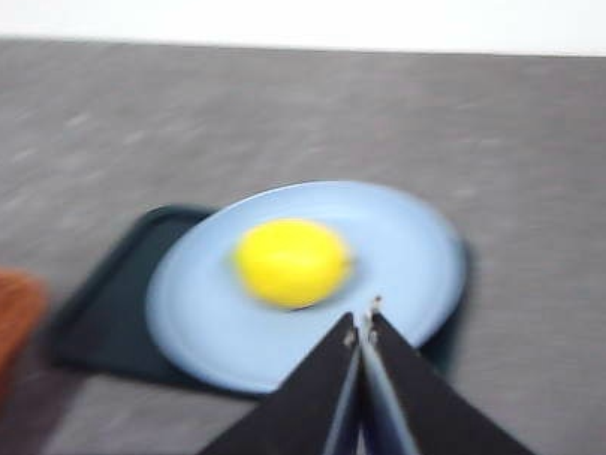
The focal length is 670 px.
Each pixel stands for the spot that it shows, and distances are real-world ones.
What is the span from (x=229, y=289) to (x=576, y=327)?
23.0 centimetres

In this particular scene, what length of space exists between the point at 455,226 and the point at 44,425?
308 mm

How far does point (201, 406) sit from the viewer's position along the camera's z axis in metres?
0.412

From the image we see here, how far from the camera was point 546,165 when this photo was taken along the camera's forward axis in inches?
22.25

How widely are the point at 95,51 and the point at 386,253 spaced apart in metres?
0.551

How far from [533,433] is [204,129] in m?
0.435

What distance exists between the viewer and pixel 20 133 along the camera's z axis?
2.310ft

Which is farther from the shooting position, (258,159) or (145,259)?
(258,159)

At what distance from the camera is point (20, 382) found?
1.451ft

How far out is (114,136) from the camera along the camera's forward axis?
0.682 meters

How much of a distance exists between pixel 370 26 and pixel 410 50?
0.181ft

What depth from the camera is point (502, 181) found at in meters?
0.554

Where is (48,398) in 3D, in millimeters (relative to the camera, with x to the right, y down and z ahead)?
(-152, 103, 429)

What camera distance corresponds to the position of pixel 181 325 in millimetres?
437

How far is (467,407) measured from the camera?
92 millimetres

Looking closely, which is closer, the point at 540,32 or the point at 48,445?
the point at 48,445

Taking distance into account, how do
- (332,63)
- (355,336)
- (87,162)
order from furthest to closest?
(332,63)
(87,162)
(355,336)

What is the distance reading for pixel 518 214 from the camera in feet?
1.697

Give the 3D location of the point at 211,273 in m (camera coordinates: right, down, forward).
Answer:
(-0.063, 0.032, 0.479)

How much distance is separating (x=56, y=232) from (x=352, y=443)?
1.636 ft

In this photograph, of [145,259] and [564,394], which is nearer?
[564,394]

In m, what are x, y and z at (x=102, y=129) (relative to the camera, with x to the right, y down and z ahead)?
(-0.200, -0.099, 0.696)

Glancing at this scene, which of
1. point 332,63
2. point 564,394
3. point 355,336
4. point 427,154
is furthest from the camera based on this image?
point 332,63
